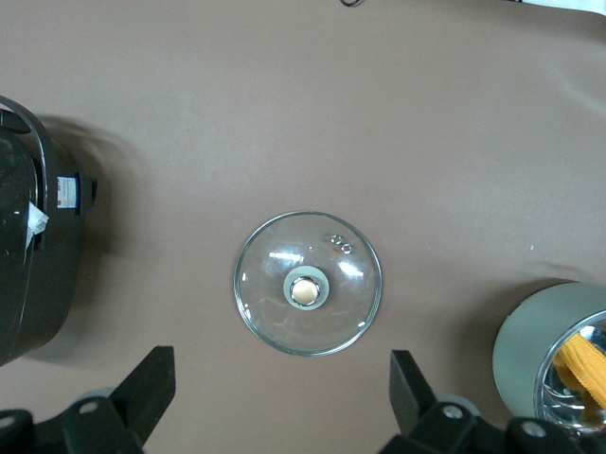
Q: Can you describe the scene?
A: A clear glass lid with a round knob lies on a beige surface, between a shiny black appliance on the left and a pale green pot holding corn on the right. Black gripper fingers reach in from the bottom of the view.
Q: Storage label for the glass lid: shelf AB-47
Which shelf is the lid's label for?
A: The label says shelf AB-47.
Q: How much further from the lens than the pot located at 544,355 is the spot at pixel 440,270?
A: 5.1 inches
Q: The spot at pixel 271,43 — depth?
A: 22.8 inches
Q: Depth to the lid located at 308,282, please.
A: 21.6 inches
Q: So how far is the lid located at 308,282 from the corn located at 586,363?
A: 16.0 inches
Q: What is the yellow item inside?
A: The yellow corn is inside the pale green pot.
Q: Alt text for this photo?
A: A robot gripper's view of a round glass lid on a plain beige surface, with a dark appliance and a pale green pot at the sides.
